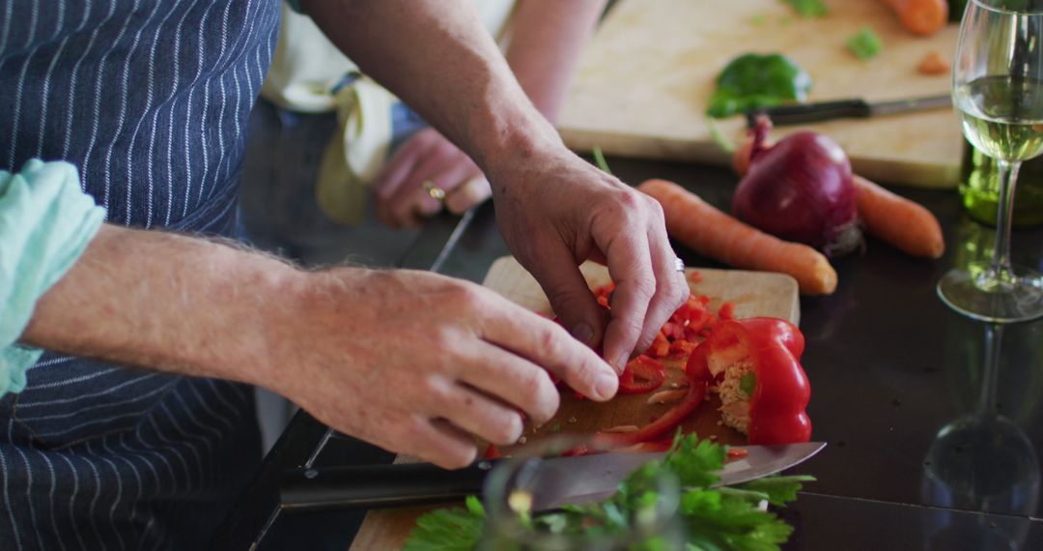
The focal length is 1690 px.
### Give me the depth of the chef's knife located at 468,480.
89.9 centimetres

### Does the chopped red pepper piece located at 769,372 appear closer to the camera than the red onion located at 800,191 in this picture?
Yep

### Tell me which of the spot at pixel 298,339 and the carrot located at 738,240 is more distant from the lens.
The carrot located at 738,240

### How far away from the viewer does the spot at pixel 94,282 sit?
81.5 centimetres

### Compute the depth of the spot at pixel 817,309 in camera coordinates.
109.7 centimetres

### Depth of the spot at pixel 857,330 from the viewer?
106.9 centimetres

